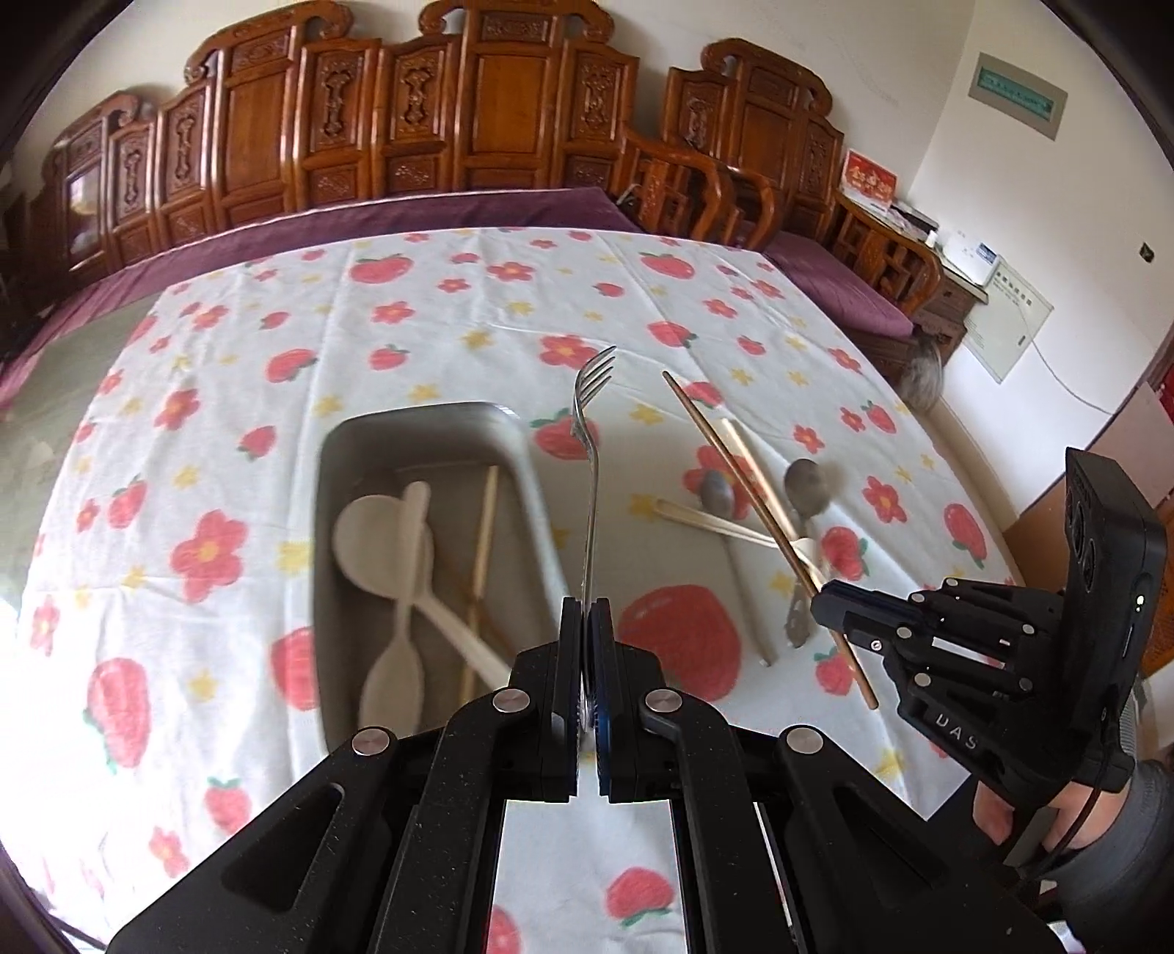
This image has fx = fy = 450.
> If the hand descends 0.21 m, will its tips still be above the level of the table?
No
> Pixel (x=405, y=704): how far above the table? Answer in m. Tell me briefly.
Its height is 0.017 m.
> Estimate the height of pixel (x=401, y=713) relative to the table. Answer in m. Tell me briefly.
Its height is 0.018 m.
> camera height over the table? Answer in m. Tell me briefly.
The camera is at 0.246 m.
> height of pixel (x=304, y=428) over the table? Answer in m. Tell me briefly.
Its height is 0.000 m.
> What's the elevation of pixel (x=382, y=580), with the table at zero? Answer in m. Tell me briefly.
It's 0.019 m up.
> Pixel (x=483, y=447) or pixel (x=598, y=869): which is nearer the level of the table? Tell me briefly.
It's pixel (x=598, y=869).
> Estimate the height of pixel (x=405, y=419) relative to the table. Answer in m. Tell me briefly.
Its height is 0.049 m.
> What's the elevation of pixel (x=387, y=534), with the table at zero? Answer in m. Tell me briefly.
It's 0.023 m up.
